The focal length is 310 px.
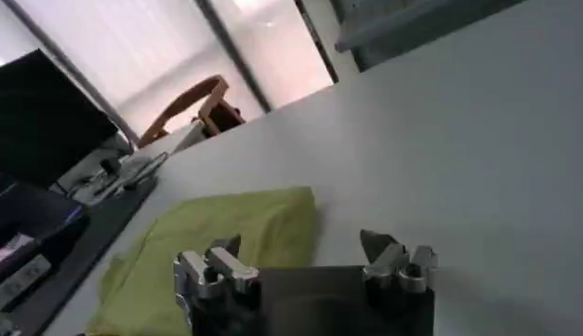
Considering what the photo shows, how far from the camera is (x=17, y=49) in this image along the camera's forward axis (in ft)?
7.210

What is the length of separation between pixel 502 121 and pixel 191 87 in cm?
205.5

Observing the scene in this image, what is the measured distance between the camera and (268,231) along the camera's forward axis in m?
0.269

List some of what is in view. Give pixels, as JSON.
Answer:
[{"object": "green fabric", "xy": [196, 227]}]

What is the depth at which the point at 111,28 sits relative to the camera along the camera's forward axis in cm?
193.8

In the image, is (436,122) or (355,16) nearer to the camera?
(436,122)

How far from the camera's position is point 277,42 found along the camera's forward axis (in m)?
1.704

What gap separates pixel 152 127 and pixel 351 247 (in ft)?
6.141

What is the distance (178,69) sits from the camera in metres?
2.007

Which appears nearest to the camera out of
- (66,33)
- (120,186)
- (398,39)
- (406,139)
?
(406,139)

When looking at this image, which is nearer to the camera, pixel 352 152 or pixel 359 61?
pixel 352 152

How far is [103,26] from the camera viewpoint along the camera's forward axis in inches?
76.42

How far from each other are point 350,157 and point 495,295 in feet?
0.691

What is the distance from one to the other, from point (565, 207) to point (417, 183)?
101 mm

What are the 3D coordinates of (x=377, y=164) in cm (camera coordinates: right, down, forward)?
(8.8, -0.4, 31.8)

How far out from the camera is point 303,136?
46.4 centimetres

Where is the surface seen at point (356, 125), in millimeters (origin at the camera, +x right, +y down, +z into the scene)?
(86, -56, 407)

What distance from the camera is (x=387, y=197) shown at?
0.273m
